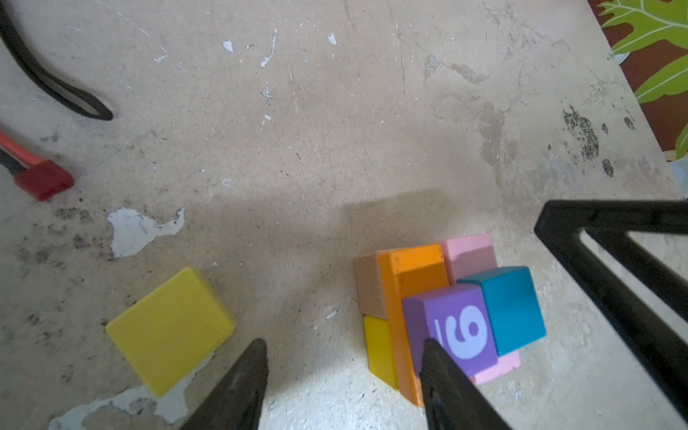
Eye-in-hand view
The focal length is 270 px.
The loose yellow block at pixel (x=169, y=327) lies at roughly 9.8 centimeters from the camera.
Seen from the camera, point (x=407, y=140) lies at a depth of 19.2 centimeters.
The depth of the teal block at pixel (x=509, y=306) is 11.2 centimeters.
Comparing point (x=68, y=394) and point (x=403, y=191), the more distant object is point (x=403, y=191).
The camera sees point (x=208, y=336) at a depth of 10.2 centimeters.
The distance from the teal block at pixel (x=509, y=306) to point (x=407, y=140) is 11.9 centimeters.
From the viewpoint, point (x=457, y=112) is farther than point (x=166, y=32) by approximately 6.9 centimeters.
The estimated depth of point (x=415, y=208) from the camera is 18.1 centimeters.
